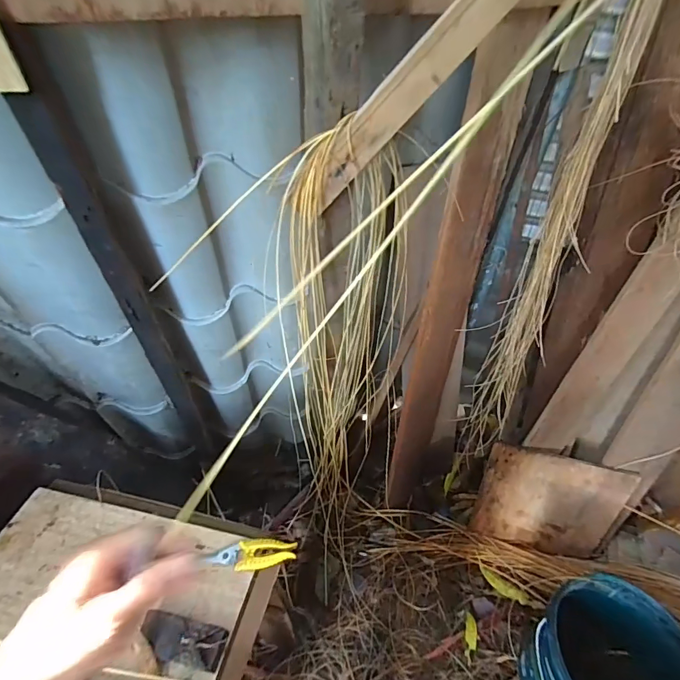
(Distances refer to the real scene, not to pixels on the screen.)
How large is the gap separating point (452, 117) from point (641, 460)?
3.330ft

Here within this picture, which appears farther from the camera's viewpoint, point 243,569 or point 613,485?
point 613,485

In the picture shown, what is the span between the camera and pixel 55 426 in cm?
89.7

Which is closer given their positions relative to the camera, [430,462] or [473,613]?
[473,613]

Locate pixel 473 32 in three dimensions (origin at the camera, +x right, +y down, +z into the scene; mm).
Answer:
(164, -376, 472)

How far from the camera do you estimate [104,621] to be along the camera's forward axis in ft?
0.875

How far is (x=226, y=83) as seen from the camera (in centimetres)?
61.9

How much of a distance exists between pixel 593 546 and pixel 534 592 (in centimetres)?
23.7

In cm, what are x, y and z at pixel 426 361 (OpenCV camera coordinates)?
(23.1, 5.7, 104.2)

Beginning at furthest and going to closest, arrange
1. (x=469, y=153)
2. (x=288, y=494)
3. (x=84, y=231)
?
(x=288, y=494)
(x=469, y=153)
(x=84, y=231)

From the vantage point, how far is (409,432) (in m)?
1.218

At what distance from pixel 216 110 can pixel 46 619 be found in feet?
2.200

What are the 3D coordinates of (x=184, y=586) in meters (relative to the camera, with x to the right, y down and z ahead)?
(-0.257, 0.409, 0.666)

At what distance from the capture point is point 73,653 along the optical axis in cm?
25.8

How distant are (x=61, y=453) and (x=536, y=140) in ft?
4.214

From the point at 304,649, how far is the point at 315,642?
0.115 feet

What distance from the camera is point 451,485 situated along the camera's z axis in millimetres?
1498

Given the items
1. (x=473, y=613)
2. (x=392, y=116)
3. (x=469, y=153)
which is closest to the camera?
(x=392, y=116)

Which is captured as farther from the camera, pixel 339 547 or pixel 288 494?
pixel 288 494

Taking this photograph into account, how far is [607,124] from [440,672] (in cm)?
141.6

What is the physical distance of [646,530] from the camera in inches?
46.55

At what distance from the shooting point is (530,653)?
0.957 meters

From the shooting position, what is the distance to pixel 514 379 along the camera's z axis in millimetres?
1060
